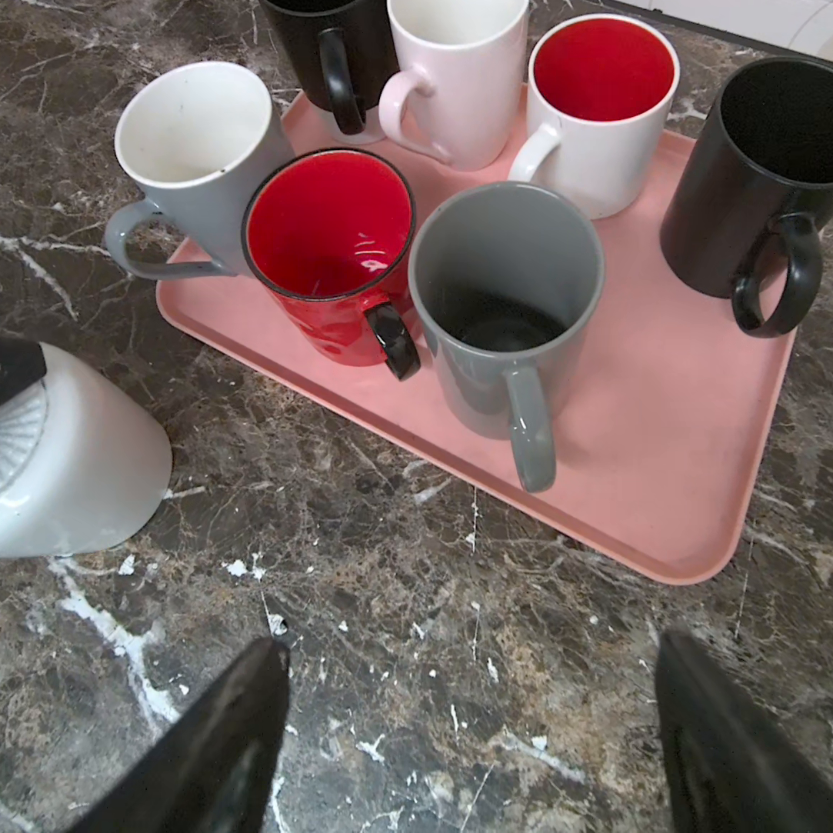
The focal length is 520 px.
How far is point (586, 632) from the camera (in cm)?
26.3
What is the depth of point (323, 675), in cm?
26.2
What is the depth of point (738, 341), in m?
0.314
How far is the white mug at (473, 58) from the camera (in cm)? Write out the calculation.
Real span: about 7.3 cm
Edges: (396, 52), (522, 62)
Span in the image = sqrt((522 - 396)^2 + (62 - 52)^2) = 126 px
Distance from the camera = focal length * real span / span in the image = 520 * 7.3 / 126 = 30.1 cm
